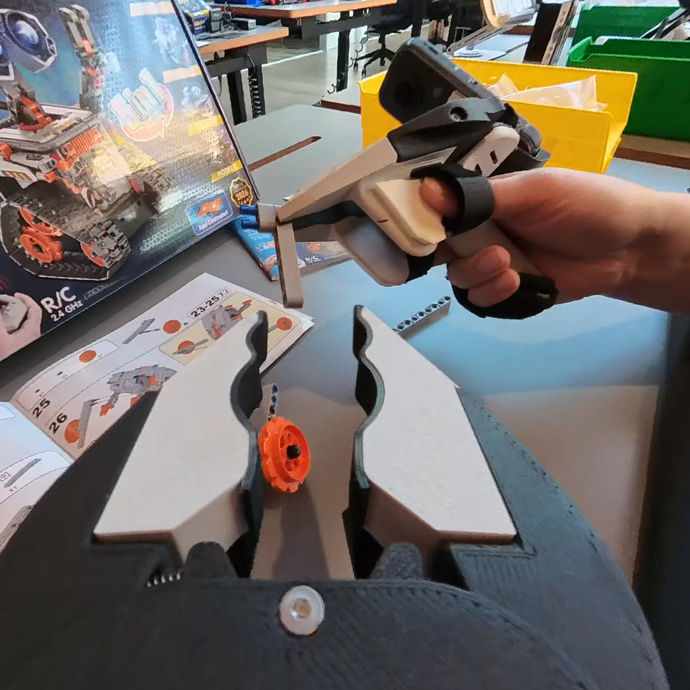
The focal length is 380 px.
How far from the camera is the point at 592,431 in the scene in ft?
0.819

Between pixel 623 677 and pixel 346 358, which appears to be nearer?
pixel 623 677

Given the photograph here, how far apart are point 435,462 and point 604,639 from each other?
0.108 feet

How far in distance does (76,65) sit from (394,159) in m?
0.260

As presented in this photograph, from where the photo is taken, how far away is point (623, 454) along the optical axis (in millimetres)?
239

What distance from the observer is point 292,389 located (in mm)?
260

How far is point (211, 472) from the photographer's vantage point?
0.071 m

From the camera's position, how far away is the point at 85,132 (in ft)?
0.874

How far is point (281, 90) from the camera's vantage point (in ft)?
12.165

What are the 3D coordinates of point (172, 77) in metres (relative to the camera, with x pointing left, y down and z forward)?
(0.153, -0.234, 0.319)

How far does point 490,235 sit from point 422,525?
0.619 feet

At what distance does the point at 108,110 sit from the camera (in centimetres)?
27.9

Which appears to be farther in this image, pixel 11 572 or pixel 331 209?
pixel 331 209

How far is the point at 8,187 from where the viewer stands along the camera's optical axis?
23.2 centimetres

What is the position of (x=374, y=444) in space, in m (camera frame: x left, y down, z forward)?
(-0.005, 0.021, 0.080)

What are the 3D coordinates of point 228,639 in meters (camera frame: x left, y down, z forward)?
(0.015, 0.037, 0.046)

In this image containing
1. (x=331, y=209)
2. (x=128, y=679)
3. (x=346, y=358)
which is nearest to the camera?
(x=128, y=679)

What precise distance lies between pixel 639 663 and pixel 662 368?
0.305m

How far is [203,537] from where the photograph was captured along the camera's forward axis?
6.4 cm

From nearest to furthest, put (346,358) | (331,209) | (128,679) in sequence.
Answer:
(128,679)
(331,209)
(346,358)

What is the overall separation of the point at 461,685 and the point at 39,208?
33.4 centimetres

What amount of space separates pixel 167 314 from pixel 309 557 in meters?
0.221
